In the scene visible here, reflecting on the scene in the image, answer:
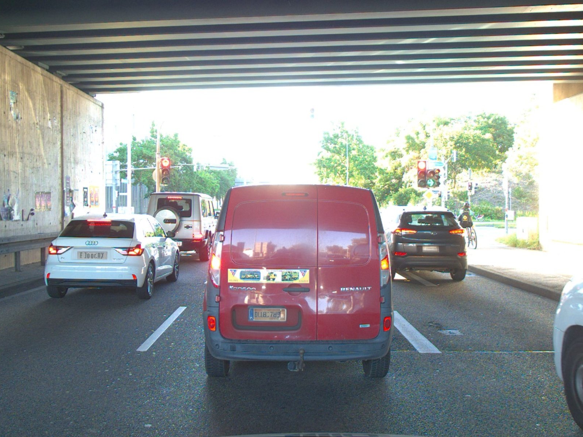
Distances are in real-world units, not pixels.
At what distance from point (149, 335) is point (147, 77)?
38.4 feet

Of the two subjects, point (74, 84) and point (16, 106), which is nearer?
point (16, 106)

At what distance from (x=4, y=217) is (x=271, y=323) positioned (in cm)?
1011

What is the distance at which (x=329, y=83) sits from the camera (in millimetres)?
18846

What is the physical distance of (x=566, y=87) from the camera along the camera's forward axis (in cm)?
1885

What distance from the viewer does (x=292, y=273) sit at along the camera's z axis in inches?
200

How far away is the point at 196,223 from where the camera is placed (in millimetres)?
17047

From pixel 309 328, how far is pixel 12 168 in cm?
1079

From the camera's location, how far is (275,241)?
5087mm

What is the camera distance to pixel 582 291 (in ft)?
14.5

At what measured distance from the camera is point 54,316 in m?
8.52

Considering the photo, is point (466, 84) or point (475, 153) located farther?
point (475, 153)

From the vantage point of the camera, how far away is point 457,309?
939cm

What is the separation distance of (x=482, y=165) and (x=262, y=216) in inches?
2774

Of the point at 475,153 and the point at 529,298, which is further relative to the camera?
the point at 475,153

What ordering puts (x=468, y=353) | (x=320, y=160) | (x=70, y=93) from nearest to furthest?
(x=468, y=353), (x=70, y=93), (x=320, y=160)

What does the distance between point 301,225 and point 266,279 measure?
538 mm

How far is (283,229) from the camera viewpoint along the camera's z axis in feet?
16.6

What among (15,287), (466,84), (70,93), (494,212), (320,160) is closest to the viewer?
(15,287)

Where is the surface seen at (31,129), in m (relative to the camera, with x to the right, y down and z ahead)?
(-6.34, -2.07, 14.44)

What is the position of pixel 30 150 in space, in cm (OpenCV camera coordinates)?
(-633, -158, 1439)

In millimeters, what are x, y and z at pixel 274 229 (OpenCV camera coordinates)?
(-143, 95, 5092)

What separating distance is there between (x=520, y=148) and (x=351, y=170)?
2416cm
